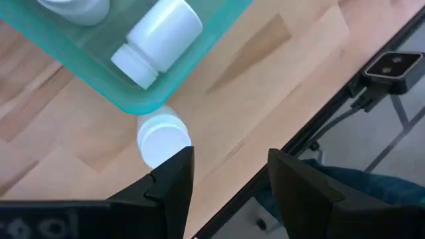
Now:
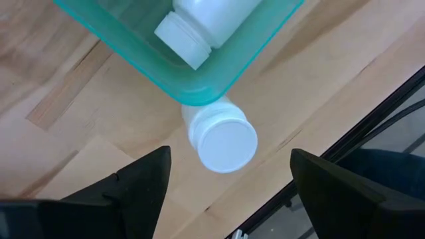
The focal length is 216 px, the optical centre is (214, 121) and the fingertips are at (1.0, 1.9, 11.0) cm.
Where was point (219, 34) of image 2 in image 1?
[163, 61]
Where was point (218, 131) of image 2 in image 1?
[157, 135]
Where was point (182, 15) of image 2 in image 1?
[133, 47]
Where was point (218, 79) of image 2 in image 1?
[160, 96]
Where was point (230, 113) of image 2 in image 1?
[169, 122]
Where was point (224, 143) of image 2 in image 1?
[163, 145]
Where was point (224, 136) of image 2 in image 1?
[162, 139]
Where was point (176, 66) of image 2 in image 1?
[130, 87]
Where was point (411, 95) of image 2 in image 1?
[336, 111]
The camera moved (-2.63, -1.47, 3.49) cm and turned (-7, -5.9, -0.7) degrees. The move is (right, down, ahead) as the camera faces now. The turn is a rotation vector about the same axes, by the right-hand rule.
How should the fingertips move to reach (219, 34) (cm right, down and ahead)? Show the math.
In image 1: (163, 61)
Lens distortion: small
With the camera's turn undone = (163, 61) rotated by (7, 5.9, 0.7) degrees = (185, 32)
Disparity in x = 185 - 219 = -34 px
Pixels from centre = 185 - 214 = -29 px
Depth = (focal length * move right - pixels from centre * move ahead) / disparity = (216 * (-2.63) - (-29) * 3.49) / (-34) = (-568.08 - (-101.21)) / (-34) = -466.87 / (-34) = 13.7 cm
Right of the camera = (x - centre x) * depth / focal length = (219 - 214) * 13.7 / 216 = 0.3 cm
Down from the camera = (y - centre y) * depth / focal length = (34 - 121) * 13.7 / 216 = -5.5 cm
Offset = (right, down, depth) - fingertips = (0.3, -5.5, 13.7) - (1.0, 1.9, 11.0) = (-0.7, -7.4, 2.7) cm
Would the fingertips close on that exact spot? no
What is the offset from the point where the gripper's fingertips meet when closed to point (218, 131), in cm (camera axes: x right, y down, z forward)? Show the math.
In image 1: (157, 135)
Lens distortion: small
With the camera's turn undone = (157, 135) rotated by (7, 5.9, 0.7) degrees = (180, 108)
Disparity in x = 180 - 218 = -38 px
Pixels from centre = 180 - 214 = -34 px
Depth = (focal length * move right - pixels from centre * move ahead) / disparity = (216 * (-2.63) - (-34) * 3.49) / (-38) = (-568.08 - (-118.66)) / (-38) = -449.42 / (-38) = 11.8 cm
Right of the camera = (x - centre x) * depth / focal length = (218 - 214) * 11.8 / 216 = 0.2 cm
Down from the camera = (y - centre y) * depth / focal length = (131 - 121) * 11.8 / 216 = 0.5 cm
Offset = (right, down, depth) - fingertips = (0.2, 0.5, 11.8) - (1.0, 1.9, 11.0) = (-0.8, -1.4, 0.8) cm
Would the fingertips close on that exact spot? maybe
